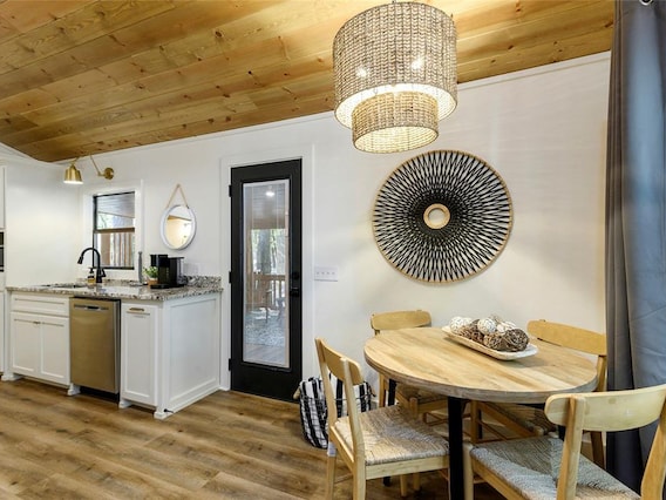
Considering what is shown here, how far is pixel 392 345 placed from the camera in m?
1.71

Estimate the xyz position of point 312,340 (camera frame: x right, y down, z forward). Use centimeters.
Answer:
(-17, 74, 279)

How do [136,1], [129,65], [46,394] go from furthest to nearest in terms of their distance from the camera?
[46,394] > [129,65] > [136,1]

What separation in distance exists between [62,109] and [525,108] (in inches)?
151

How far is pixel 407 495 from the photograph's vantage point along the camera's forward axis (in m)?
1.75

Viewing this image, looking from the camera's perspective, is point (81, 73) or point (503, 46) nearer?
point (503, 46)

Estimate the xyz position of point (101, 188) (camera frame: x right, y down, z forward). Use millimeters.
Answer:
(-2601, -692, 3863)

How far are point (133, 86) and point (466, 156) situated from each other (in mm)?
2609

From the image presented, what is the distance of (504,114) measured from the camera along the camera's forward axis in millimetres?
2261

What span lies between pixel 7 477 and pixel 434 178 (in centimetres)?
313

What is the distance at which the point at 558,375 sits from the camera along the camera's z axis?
4.23 feet

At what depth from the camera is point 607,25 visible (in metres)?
1.85

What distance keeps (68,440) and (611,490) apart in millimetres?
2972

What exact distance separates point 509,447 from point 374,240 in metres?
1.57

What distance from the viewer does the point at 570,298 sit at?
6.89 ft

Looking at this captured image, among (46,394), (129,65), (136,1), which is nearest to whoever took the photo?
(136,1)

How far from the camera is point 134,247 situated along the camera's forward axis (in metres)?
3.68

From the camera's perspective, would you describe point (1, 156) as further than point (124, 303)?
Yes

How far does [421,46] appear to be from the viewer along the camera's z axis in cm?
132

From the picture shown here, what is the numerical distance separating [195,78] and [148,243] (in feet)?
5.94

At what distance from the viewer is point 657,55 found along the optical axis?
1.27 m

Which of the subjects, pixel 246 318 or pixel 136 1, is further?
pixel 246 318

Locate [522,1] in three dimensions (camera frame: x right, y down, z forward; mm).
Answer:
(1007, -1317, 1791)
